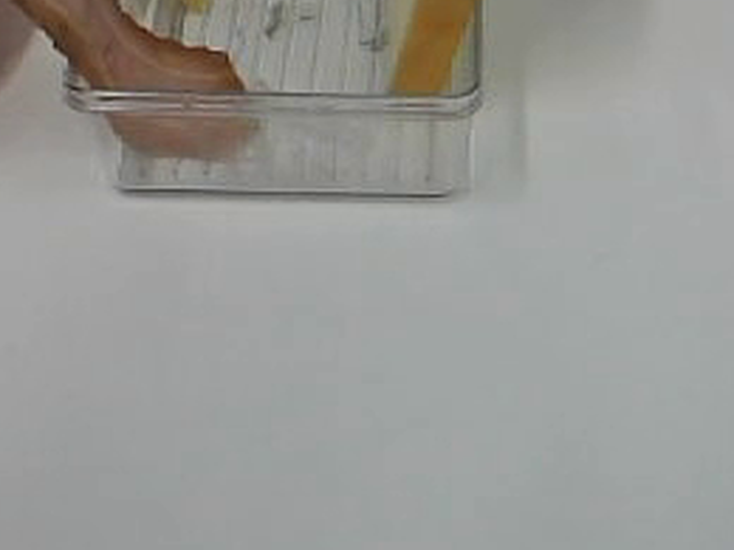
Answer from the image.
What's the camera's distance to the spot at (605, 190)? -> roughly 475 mm
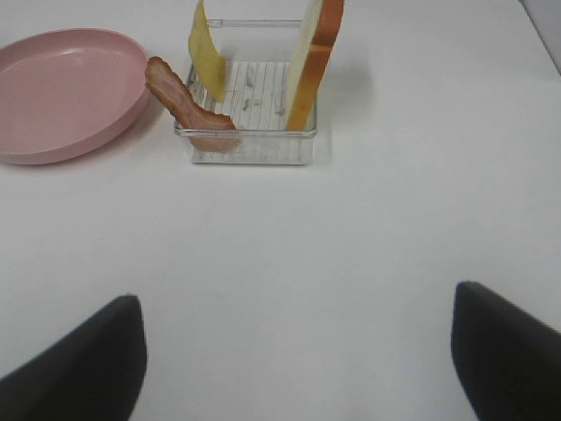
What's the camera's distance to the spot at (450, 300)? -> roughly 379 mm
